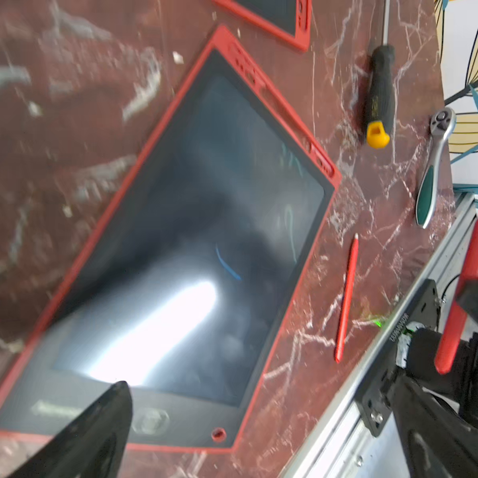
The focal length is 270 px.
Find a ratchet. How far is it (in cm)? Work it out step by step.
Position in the image: (435, 165)
Opposite edges: (417, 224), (447, 106)
Span in pixels = √((447 - 417)² + (224 - 106)²) = 122 px
Physical span ≈ 14.7 cm
Distance = focal length · physical span / span in pixels = 270 · 14.7 / 122 = 32.5 cm
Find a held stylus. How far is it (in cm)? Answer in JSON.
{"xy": [476, 251], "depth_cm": 14.6}
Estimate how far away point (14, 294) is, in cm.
11.5
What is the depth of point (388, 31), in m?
0.279
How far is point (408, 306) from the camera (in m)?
0.351
